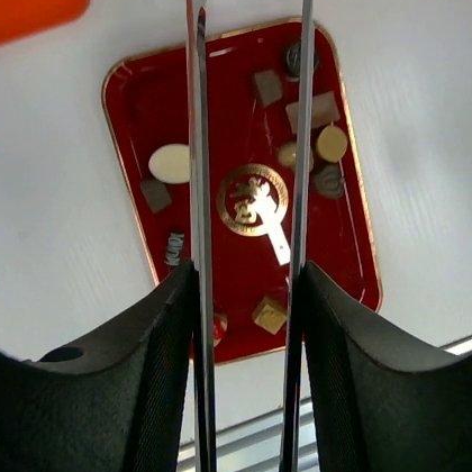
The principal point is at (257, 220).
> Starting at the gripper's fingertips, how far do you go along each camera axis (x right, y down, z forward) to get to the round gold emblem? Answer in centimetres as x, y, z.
(-0.1, -3.3, 19.2)
